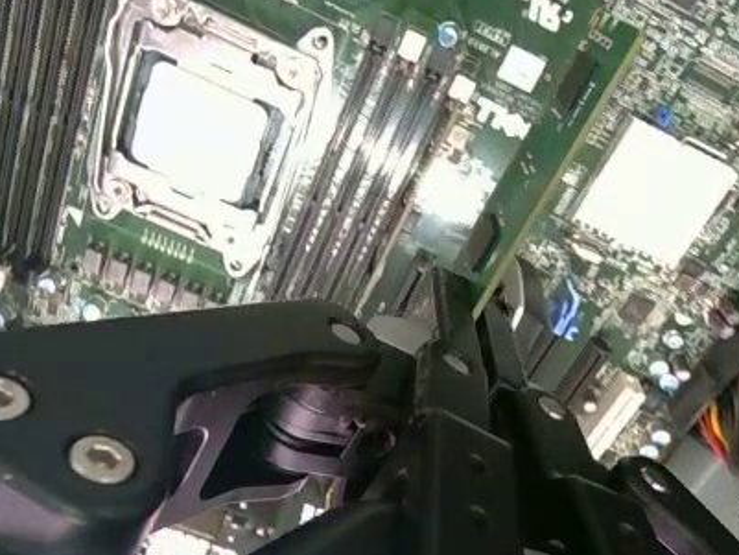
Q1. Set the gripper width for the socket: how wide is it? Give it in millimeters.
A1. approx. 75 mm

Q2. Tell me the distance between the camera and the silver heatsink. Give it in millimeters.
A2. approx. 260 mm

Q3. Compare the thin green stick with the socket: which one is closer to the camera?
A3. the thin green stick

